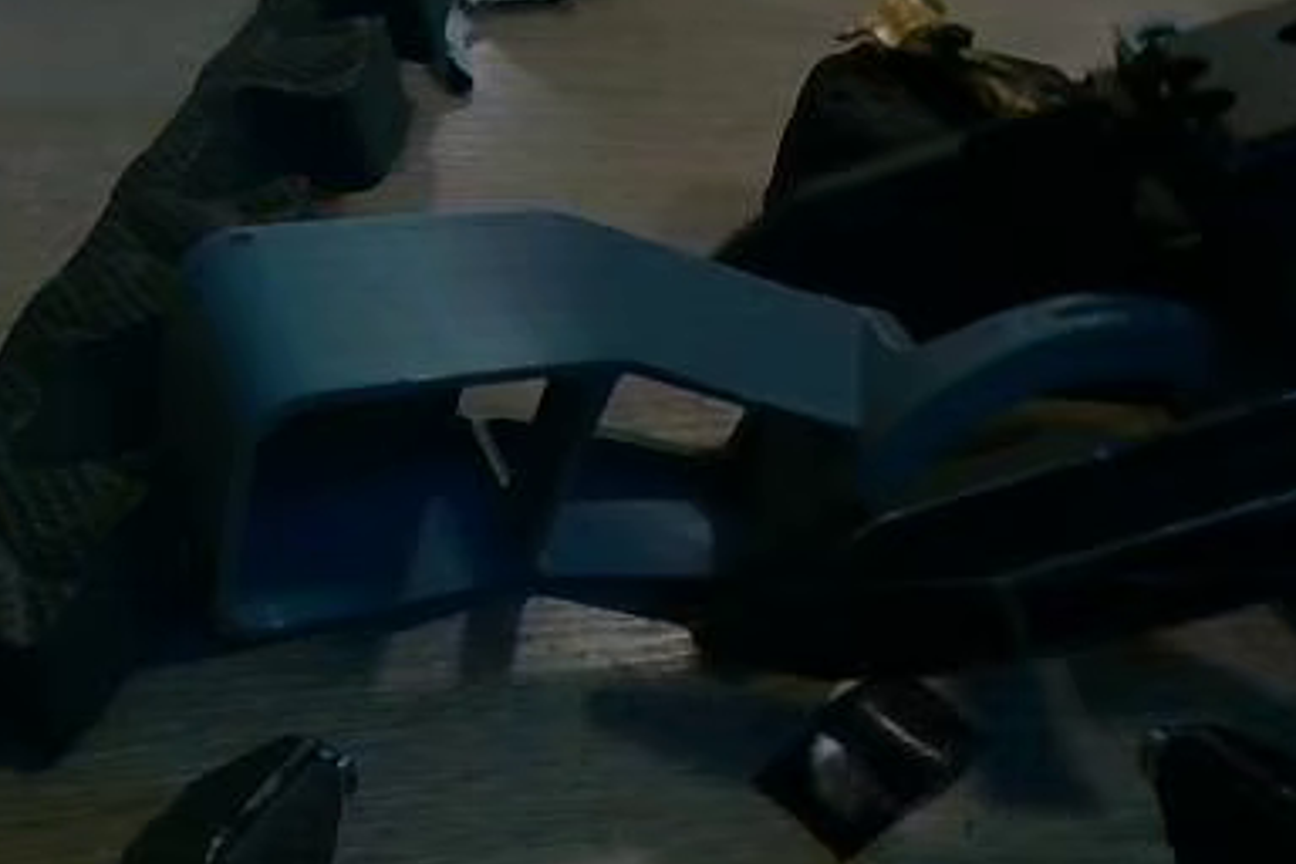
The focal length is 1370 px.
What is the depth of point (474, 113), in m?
0.302
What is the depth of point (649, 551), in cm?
18.4
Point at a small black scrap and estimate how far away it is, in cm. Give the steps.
Location: (875, 761)
Endpoints: (820, 708), (920, 808)
Size in the image = sqrt((920 - 820)**2 + (808 - 708)**2) = 141 px
True size ~ 1.9 cm
Depth = focal length * true size / size in the image = 1370 * 1.9 / 141 = 18.5 cm
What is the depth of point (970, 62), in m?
0.253
